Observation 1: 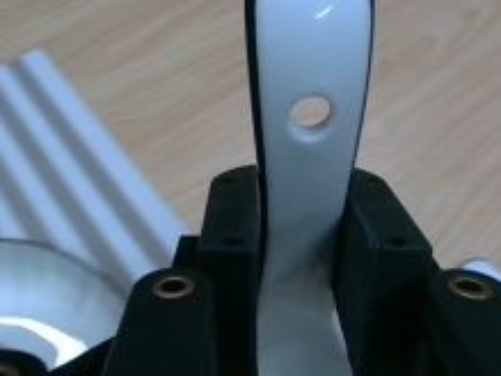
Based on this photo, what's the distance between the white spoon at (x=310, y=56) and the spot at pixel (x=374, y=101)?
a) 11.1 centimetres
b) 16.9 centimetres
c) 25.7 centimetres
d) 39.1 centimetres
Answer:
c)
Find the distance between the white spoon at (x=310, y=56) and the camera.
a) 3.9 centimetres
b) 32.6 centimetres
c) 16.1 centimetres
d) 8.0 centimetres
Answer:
d)
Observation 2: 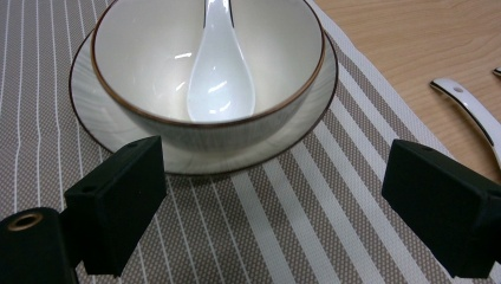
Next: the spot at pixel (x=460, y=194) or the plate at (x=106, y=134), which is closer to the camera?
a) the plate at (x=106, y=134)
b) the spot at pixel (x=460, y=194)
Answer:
b)
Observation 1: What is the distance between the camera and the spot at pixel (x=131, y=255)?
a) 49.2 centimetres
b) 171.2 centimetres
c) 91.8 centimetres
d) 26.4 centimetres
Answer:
d)
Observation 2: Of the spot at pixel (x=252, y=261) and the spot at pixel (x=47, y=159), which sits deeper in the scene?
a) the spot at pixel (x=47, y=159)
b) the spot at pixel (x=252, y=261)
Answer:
a)
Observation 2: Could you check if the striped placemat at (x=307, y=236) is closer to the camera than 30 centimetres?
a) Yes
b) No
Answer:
a)
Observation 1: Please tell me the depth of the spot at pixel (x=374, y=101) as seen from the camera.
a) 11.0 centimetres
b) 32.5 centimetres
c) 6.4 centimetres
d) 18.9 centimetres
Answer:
b)
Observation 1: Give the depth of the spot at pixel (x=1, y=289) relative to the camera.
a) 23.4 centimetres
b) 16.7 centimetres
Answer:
a)
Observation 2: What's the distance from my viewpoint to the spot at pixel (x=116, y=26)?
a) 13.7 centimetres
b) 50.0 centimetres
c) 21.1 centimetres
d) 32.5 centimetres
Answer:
a)
